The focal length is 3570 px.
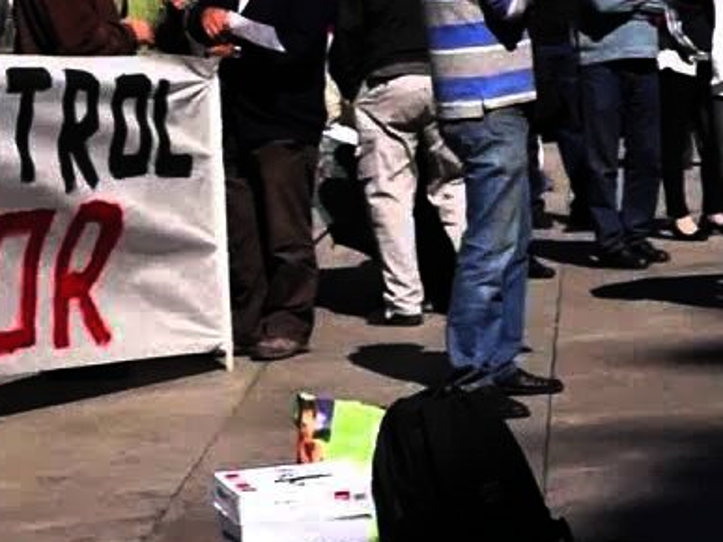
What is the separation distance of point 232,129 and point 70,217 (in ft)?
4.36

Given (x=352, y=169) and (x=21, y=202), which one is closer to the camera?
(x=21, y=202)

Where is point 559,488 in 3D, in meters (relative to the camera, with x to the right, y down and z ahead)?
(0.56, 0.61, 10.11)

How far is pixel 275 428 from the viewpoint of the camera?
11.7m

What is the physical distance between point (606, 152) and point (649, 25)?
781 millimetres

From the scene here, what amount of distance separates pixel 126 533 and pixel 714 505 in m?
1.61

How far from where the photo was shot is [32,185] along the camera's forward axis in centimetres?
1241

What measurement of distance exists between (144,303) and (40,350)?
66 cm

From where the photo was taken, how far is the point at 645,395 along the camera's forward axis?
11889mm

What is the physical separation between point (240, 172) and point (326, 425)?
416 centimetres

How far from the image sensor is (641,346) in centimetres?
1322

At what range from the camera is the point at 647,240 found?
16483 millimetres

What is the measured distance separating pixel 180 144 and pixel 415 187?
1.24m

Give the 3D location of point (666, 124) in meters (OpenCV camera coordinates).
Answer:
(1.47, -0.71, 17.42)

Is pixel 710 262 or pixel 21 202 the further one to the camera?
pixel 710 262

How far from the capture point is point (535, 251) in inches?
672

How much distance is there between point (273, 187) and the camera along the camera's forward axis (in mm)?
13645

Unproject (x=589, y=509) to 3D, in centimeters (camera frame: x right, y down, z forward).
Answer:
(62, 64, 973)

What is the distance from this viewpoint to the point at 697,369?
12.5m

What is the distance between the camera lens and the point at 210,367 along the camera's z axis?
13.4 meters
